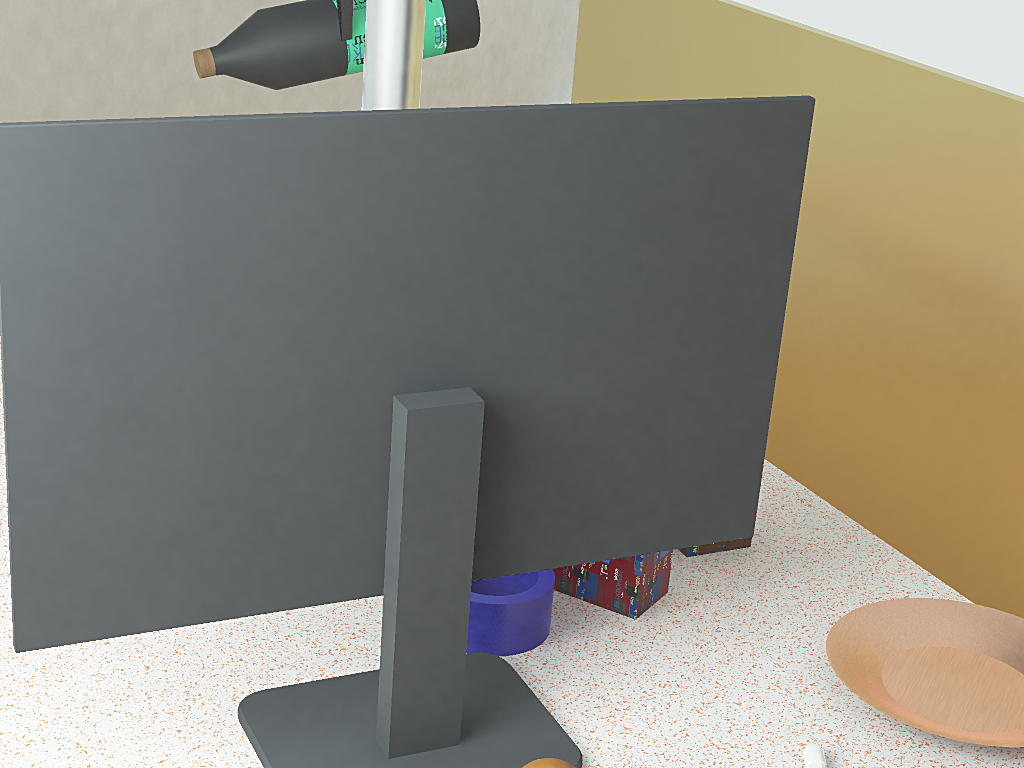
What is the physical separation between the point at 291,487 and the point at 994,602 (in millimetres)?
1110

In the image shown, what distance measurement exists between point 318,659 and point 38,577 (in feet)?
1.061

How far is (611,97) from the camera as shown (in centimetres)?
258.5

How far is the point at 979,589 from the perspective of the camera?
1.998m

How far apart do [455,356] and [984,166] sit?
38.19 inches

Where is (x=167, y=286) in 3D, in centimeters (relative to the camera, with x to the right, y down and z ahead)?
(-20.9, -5.9, 104.6)

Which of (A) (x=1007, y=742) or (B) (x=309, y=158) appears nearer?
(B) (x=309, y=158)

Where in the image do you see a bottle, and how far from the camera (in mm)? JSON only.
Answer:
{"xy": [318, 44], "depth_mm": 1849}

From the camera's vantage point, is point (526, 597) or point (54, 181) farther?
point (526, 597)

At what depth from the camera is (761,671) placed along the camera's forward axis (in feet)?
4.554

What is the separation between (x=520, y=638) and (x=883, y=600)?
346mm

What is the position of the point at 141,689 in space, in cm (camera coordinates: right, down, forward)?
(-27.9, 23.0, 129.9)

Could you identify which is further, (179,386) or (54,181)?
(179,386)

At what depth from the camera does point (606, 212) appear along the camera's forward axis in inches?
45.60

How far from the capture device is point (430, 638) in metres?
1.197

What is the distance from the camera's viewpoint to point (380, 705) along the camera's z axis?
122.6cm

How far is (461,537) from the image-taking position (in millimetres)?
1176

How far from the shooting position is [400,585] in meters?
1.170
